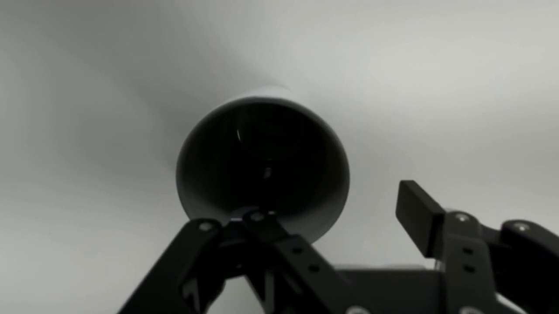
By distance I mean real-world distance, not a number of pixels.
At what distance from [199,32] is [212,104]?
0.189ft

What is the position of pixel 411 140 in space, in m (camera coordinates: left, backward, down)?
(-0.116, -0.286, -0.016)

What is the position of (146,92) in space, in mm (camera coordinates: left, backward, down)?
(112, -268, -55)

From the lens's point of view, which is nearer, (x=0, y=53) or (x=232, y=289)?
(x=0, y=53)

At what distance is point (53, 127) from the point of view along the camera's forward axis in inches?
10.84

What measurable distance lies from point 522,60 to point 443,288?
26.8cm

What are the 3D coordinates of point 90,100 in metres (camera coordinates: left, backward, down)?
(0.160, -0.269, -0.049)

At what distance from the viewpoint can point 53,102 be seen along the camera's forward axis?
0.268 meters

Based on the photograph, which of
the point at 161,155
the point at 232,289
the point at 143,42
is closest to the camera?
the point at 143,42

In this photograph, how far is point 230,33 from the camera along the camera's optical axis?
0.833ft

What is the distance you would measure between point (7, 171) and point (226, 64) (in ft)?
0.726

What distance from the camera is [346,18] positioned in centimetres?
25.2

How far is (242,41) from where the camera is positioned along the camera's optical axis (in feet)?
0.839

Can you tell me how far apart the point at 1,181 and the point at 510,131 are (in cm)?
45.9

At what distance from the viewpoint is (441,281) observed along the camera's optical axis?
0.088 meters

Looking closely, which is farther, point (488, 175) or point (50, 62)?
point (488, 175)

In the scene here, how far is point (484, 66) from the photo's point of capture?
266 millimetres

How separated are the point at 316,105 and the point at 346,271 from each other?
0.195 metres

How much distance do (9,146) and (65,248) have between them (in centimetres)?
10.8

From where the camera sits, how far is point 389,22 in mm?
253

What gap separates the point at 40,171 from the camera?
28.8cm

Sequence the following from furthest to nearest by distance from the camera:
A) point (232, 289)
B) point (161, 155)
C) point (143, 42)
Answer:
point (232, 289), point (161, 155), point (143, 42)

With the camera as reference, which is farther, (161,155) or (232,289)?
(232,289)
